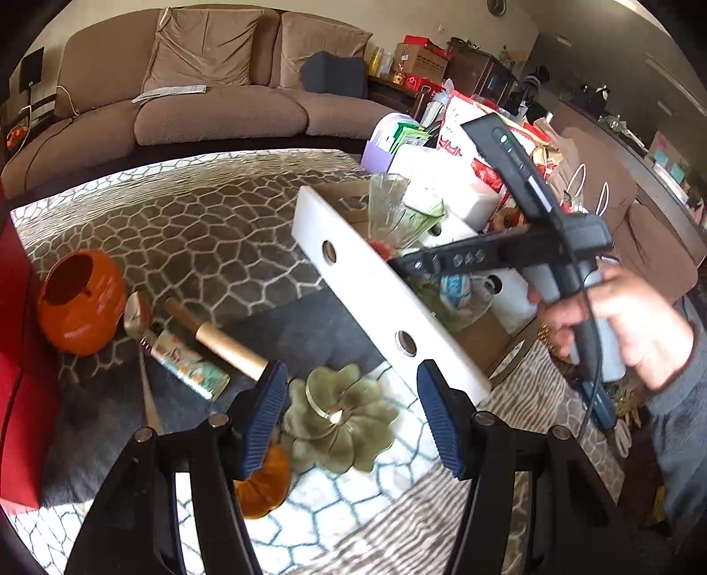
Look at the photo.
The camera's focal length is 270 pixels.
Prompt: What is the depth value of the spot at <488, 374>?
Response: 24.7cm

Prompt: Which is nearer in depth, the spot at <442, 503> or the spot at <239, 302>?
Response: The spot at <442, 503>

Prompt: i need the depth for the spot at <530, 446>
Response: 6.3cm

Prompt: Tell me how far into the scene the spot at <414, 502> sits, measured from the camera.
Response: 15.4cm

